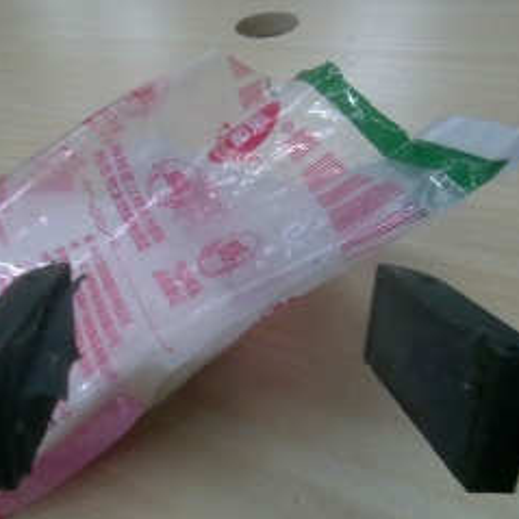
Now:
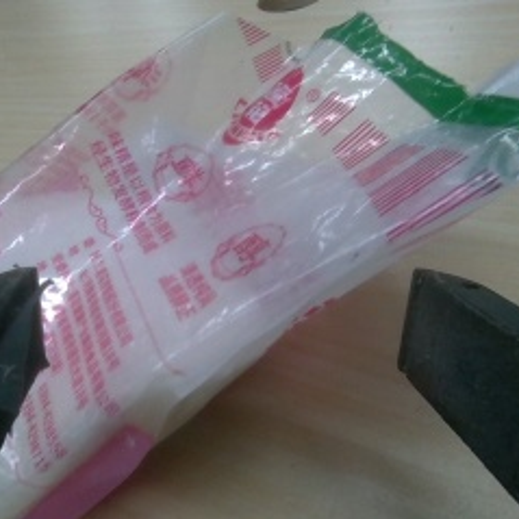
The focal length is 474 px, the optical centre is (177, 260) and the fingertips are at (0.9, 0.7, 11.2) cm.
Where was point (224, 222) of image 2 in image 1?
[208, 228]
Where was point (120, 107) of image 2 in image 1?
[120, 122]
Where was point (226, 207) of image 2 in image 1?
[210, 215]
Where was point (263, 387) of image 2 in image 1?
[230, 372]
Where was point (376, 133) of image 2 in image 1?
[337, 163]
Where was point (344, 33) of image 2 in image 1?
[315, 78]
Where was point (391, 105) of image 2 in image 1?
[350, 141]
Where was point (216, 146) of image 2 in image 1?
[202, 162]
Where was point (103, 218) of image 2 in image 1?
[101, 218]
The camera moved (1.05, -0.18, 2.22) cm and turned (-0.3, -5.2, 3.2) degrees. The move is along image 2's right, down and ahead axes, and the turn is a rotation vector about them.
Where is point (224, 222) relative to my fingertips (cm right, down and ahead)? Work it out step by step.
Match in image 1: (208, 228)
Lens distortion: small
Corrected for the turn = (208, 228) rotated by (0.3, 5.2, -3.2) degrees = (250, 222)
Disparity in x = 250 - 224 = 26 px
Pixels from centre = 250 - 177 = 73 px
Depth = (focal length * move right - pixels from centre * move ahead) / disparity = (474 * 1.05 - 73 * 2.22) / 26 = (497.7 - 162.06) / 26 = 335.64 / 26 = 12.9 cm
Right of the camera = (x - centre x) * depth / focal length = (224 - 177) * 12.9 / 474 = 1.3 cm
Down from the camera = (y - centre y) * depth / focal length = (222 - 260) * 12.9 / 474 = -1.0 cm
From the fingertips = (right, down, depth) - fingertips = (1.3, -1.0, 12.9) - (0.9, 0.7, 11.2) = (0.4, -1.7, 1.7) cm
Would closing now pinch that exact spot? no
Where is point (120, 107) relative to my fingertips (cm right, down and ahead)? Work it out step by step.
Match in image 1: (120, 122)
Lens distortion: small
Corrected for the turn = (120, 122) rotated by (0.3, 5.2, -3.2) degrees = (156, 123)
Disparity in x = 156 - 120 = 36 px
Pixels from centre = 156 - 177 = -21 px
Depth = (focal length * move right - pixels from centre * move ahead) / disparity = (474 * 1.05 - (-21) * 2.22) / 36 = (497.7 - (-46.62)) / 36 = 544.32 / 36 = 15.1 cm
Right of the camera = (x - centre x) * depth / focal length = (120 - 177) * 15.1 / 474 = -1.8 cm
Down from the camera = (y - centre y) * depth / focal length = (107 - 260) * 15.1 / 474 = -4.9 cm
From the fingertips = (right, down, depth) - fingertips = (-1.8, -4.9, 15.1) - (0.9, 0.7, 11.2) = (-2.7, -5.6, 3.9) cm
Would closing now pinch that exact spot? no
